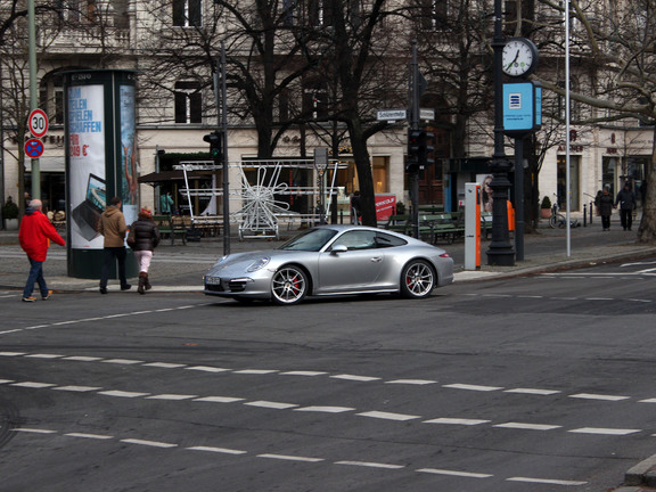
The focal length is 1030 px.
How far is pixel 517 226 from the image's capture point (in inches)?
988

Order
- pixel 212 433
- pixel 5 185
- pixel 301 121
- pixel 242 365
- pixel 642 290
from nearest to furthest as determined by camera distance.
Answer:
pixel 212 433 < pixel 242 365 < pixel 642 290 < pixel 301 121 < pixel 5 185

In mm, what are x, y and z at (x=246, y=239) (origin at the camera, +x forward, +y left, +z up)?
(38275, 3021, 232)

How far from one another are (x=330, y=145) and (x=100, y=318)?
38.1 metres

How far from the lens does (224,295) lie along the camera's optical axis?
55.3 ft

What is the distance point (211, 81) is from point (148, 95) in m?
3.90

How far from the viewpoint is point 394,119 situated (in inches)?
979

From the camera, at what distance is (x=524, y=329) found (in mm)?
13435

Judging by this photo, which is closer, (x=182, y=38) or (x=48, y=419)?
(x=48, y=419)

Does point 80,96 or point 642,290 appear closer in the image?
point 642,290

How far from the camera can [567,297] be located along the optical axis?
1735 cm

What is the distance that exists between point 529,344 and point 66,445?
20.6ft

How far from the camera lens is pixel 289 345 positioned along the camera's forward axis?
40.7 ft

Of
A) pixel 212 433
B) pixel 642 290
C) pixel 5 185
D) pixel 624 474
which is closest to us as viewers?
pixel 624 474

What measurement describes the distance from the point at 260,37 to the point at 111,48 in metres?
7.63

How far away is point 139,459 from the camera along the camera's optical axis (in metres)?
7.04

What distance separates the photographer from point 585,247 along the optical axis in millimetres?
31048

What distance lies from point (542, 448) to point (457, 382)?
8.62 feet

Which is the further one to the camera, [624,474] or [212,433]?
[212,433]

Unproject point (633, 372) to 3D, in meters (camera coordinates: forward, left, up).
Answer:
(10.01, -2.96, -1.23)

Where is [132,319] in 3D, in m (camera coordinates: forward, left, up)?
(15.51, 2.94, -1.10)

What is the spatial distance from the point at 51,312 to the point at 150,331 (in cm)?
351

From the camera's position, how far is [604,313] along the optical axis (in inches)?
589
